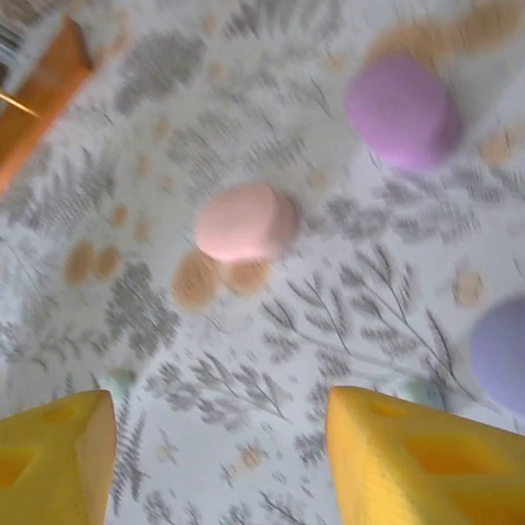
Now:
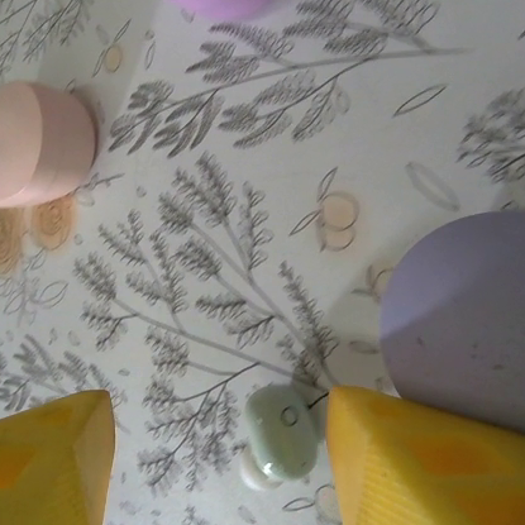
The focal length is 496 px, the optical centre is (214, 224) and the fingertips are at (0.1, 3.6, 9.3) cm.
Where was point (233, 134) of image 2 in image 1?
[401, 235]
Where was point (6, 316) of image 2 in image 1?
[189, 340]
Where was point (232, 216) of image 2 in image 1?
[394, 282]
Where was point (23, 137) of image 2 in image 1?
[260, 216]
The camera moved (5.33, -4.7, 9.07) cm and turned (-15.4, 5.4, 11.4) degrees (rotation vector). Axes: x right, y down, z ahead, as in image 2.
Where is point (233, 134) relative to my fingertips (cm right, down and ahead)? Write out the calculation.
In image 1: (401, 235)
Lens distortion: small
With the camera's turn undone = (401, 235) rotated by (15.4, -5.4, -11.4) degrees = (341, 68)
Disparity in x = 341 - 233 = 108 px
Pixels from centre = 341 - 214 = 127 px
Depth = (focal length * move right - pixels from centre * move ahead) / disparity = (496 * 5.33 - 127 * 9.07) / 108 = (2643.68 - 1151.89) / 108 = 1491.79 / 108 = 13.8 cm
Right of the camera = (x - centre x) * depth / focal length = (233 - 214) * 13.8 / 496 = 0.5 cm
Down from the camera = (y - centre y) * depth / focal length = (134 - 224) * 13.8 / 496 = -2.5 cm
Offset = (right, down, depth) - fingertips = (0.5, -2.5, 13.8) - (0.1, 3.6, 9.3) = (0.4, -6.1, 4.5) cm
Is that point where the fingertips would close? no
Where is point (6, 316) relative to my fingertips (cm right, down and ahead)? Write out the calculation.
In image 1: (189, 340)
Lens distortion: small
With the camera's turn undone = (189, 340) rotated by (15.4, -5.4, -11.4) degrees = (153, 213)
Disparity in x = 153 - 6 = 147 px
Pixels from centre = 153 - 214 = -61 px
Depth = (focal length * move right - pixels from centre * move ahead) / disparity = (496 * 5.33 - (-61) * 9.07) / 147 = (2643.68 - (-553.27)) / 147 = 3196.95 / 147 = 21.7 cm
Right of the camera = (x - centre x) * depth / focal length = (6 - 214) * 21.7 / 496 = -9.1 cm
Down from the camera = (y - centre y) * depth / focal length = (316 - 224) * 21.7 / 496 = 4.0 cm
Offset = (right, down, depth) - fingertips = (-9.1, 4.0, 21.7) - (0.1, 3.6, 9.3) = (-9.2, 0.4, 12.4) cm
Is that point where the fingertips would close? no
